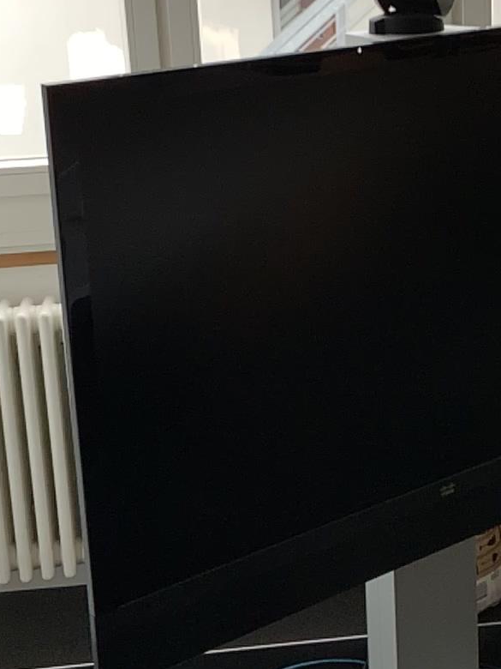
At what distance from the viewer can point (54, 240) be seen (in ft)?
5.76

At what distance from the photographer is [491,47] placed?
2099mm

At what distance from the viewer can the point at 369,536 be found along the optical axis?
2159 millimetres

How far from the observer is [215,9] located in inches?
111

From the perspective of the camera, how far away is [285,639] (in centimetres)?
295

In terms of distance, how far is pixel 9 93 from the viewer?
287cm
